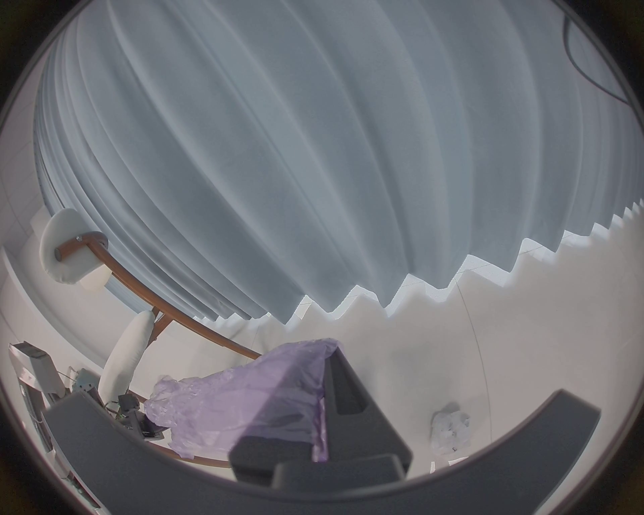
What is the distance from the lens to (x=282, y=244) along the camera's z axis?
40.3cm

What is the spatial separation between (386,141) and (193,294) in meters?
0.865

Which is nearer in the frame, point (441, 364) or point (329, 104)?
point (329, 104)

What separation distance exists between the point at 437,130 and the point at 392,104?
0.074m

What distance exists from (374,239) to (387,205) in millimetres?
79

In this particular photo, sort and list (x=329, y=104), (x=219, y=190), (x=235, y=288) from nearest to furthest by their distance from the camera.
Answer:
(x=329, y=104)
(x=219, y=190)
(x=235, y=288)

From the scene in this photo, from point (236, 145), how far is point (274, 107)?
0.125 m

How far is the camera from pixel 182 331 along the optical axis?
1.071 metres

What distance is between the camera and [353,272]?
50.8 centimetres

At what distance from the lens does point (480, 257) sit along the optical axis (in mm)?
377

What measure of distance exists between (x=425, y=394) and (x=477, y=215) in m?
0.425

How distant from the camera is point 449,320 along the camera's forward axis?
373 millimetres

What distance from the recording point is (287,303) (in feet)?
2.048

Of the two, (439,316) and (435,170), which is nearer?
(435,170)

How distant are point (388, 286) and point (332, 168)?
32.5 centimetres

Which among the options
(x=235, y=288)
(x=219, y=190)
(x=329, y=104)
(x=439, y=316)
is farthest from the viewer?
(x=235, y=288)

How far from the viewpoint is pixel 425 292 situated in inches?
18.08

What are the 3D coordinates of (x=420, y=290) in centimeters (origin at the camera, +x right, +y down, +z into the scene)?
(29.8, 9.6, 47.3)

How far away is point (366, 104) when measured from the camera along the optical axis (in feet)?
0.699

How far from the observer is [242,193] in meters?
0.321

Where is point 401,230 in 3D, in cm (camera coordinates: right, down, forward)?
(19.0, -6.5, 38.2)

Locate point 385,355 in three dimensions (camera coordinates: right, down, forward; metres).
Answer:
(0.173, 0.259, 0.409)

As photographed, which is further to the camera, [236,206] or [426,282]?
[426,282]
